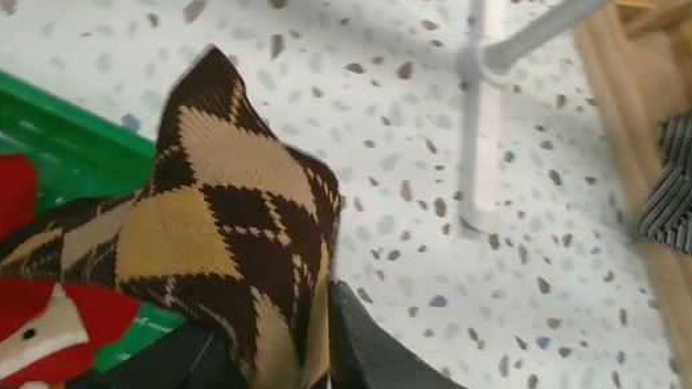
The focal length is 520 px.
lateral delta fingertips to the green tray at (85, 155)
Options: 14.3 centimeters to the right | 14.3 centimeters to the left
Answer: 14.3 centimeters to the left
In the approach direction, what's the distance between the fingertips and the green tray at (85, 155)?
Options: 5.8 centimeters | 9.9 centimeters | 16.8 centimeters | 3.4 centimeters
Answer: 16.8 centimeters
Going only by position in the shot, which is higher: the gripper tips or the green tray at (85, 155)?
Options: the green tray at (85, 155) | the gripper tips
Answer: the green tray at (85, 155)
